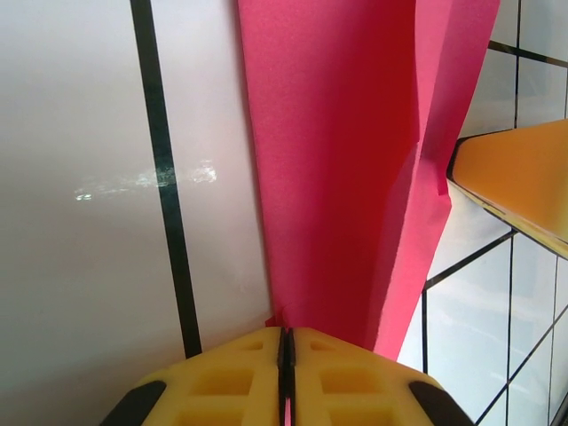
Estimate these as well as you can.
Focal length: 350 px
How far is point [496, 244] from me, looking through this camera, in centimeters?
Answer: 19.0 cm
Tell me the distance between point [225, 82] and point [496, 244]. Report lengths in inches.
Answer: 7.0 in
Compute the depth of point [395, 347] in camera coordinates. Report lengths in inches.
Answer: 5.2 in
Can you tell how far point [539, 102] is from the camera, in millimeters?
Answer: 215 mm
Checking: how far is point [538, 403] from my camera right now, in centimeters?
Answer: 27.5 cm
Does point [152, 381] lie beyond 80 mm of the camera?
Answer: no
